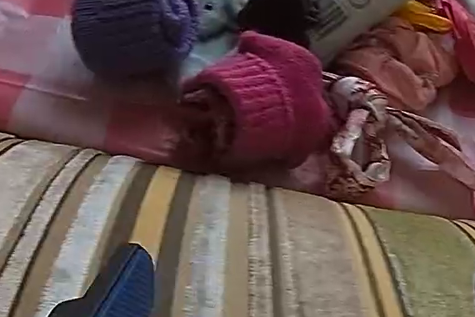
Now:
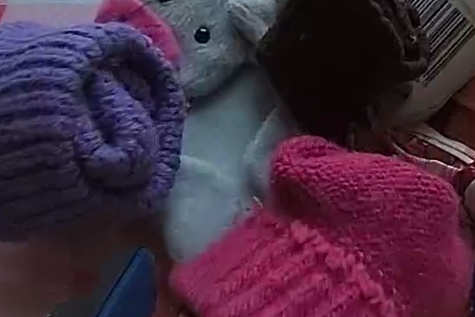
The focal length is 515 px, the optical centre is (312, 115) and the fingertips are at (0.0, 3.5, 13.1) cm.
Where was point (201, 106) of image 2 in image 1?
[203, 40]
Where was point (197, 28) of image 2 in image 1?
[206, 3]
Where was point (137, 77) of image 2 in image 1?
[183, 2]
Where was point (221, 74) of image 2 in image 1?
[215, 27]
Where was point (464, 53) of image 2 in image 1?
[341, 29]
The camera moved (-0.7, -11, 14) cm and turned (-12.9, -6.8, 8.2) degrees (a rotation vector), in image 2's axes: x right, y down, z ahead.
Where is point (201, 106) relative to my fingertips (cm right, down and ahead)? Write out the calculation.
In image 1: (203, 40)
Lens distortion: small
With the camera's turn undone = (203, 40) rotated by (12.9, 6.8, -8.2) degrees = (243, -69)
Parallax in y = -69 - 106 = -175 px
Pixels from centre = -69 - 115 = -184 px
Depth = (focal length * move down - pixels from centre * move ahead) / parallax = (515 * (-11) - (-184) * 14) / (-175) = (-5665 - (-2576)) / (-175) = -3089 / (-175) = 17.7 cm
Right of the camera = (x - centre x) * depth / focal length = (201 - 312) * 17.7 / 515 = -3.8 cm
Down from the camera = (y - centre y) * depth / focal length = (106 - 115) * 17.7 / 515 = -0.3 cm
Offset = (right, down, depth) - fingertips = (-3.8, -0.3, 17.7) - (0.0, 3.5, 13.1) = (-3.8, -3.8, 4.6) cm
Would closing now pinch that exact spot? no
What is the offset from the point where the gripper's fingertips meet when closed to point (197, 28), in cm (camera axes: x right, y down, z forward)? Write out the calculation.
In image 1: (206, 3)
Lens distortion: small
With the camera's turn undone = (206, 3) rotated by (12.9, 6.8, -8.2) degrees = (239, -110)
Parallax in y = -110 - 28 = -138 px
Pixels from centre = -110 - 115 = -225 px
Depth = (focal length * move down - pixels from centre * move ahead) / parallax = (515 * (-11) - (-225) * 14) / (-138) = (-5665 - (-3150)) / (-138) = -2515 / (-138) = 18.2 cm
Right of the camera = (x - centre x) * depth / focal length = (197 - 312) * 18.2 / 515 = -4.1 cm
Down from the camera = (y - centre y) * depth / focal length = (28 - 115) * 18.2 / 515 = -3.1 cm
Offset = (right, down, depth) - fingertips = (-4.1, -3.1, 18.2) - (0.0, 3.5, 13.1) = (-4.1, -6.6, 5.1) cm
Would closing now pinch that exact spot? no
